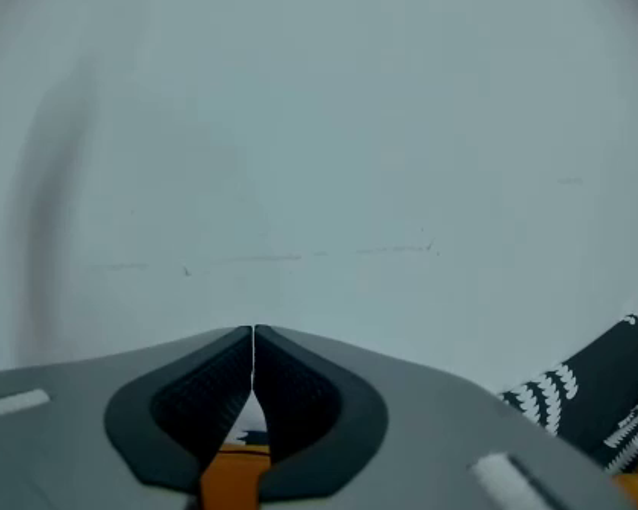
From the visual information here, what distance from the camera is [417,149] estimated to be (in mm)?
280

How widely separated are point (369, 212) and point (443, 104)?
18.6cm

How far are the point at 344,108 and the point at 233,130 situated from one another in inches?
5.76

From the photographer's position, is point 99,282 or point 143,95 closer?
point 143,95

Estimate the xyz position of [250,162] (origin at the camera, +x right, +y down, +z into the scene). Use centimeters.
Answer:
(-8.3, -11.6, 26.4)

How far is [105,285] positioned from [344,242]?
0.376 meters

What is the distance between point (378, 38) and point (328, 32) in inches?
2.81

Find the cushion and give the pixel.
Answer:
[230,500]

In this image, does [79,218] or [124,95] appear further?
[79,218]

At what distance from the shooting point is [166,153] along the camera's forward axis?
248mm

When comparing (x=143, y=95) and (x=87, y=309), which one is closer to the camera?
(x=143, y=95)

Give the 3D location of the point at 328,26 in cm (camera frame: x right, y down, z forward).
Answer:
(3.3, -30.9, 23.2)

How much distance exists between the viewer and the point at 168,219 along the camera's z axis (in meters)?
0.268

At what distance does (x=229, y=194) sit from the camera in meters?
0.270

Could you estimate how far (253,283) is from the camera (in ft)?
0.970

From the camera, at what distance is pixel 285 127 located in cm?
25.9

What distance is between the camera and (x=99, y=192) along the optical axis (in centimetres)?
24.5

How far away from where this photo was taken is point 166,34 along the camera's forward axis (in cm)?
20.2
